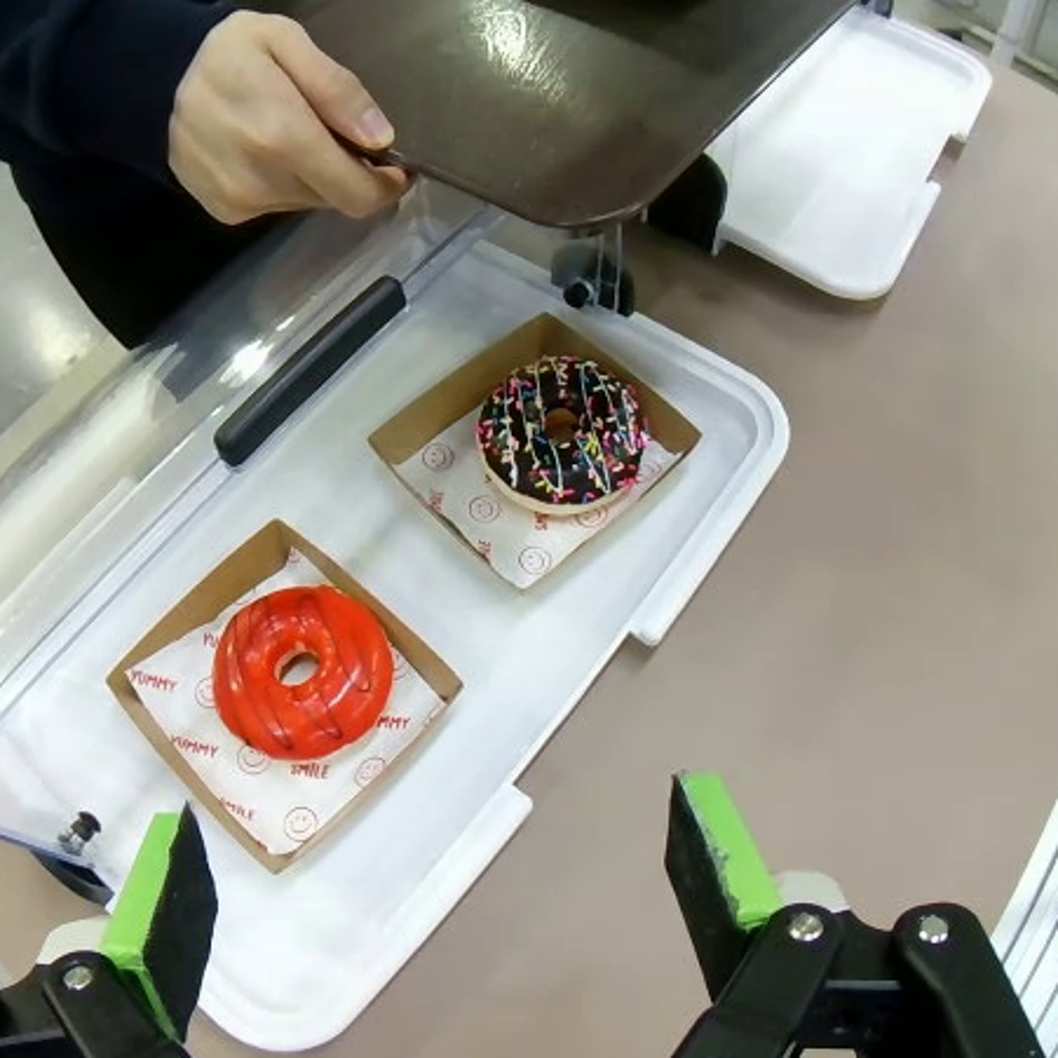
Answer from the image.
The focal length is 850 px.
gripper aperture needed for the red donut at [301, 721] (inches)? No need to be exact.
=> 4 in.
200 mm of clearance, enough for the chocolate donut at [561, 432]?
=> Yes.
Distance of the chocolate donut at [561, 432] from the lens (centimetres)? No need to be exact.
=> 45 cm.
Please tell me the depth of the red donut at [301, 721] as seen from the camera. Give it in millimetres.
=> 398 mm.
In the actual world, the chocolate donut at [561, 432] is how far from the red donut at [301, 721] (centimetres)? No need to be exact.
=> 21 cm.
